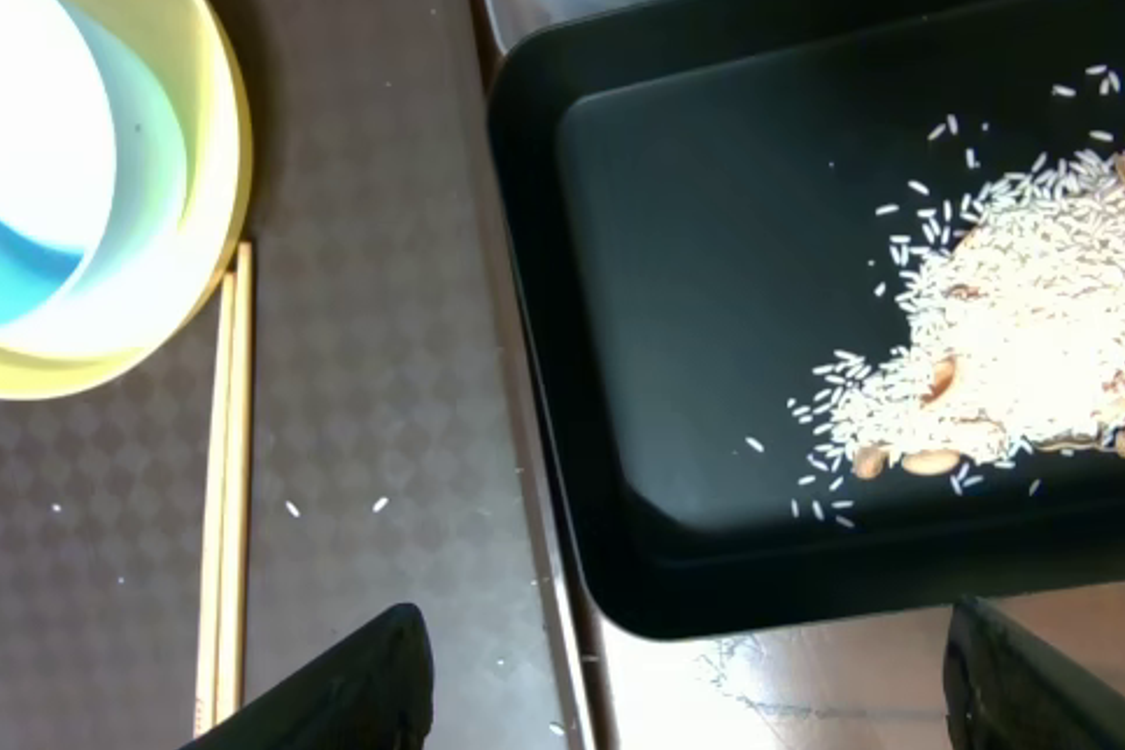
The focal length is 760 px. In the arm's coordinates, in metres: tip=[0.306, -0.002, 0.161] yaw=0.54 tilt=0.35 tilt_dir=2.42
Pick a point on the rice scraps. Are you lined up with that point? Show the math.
Rice scraps: pixel (1123, 280)
Spot straight below the gripper: (728, 444)
Offset right in the image: about 0.125 m
Offset up in the image: about 0.057 m
Image right, in the arm's axes = (cos(yaw), sin(yaw)) = (cos(0.54), sin(0.54)) = (0.858, 0.514)
Image up, in the arm's axes = (-sin(yaw), cos(yaw)) = (-0.514, 0.858)
Move = offset right * image right + offset up * image up = 0.125 * (0.858, 0.514) + 0.057 * (-0.514, 0.858) = (0.078, 0.113) m
Target = tip + move = (0.306, -0.002) + (0.078, 0.113) = (0.384, 0.111) m
Distance to move = sqrt(0.078^2 + 0.113^2) = 0.137 m
Lined up (within 0.02 m)? 0.137 >= 0.02, so no
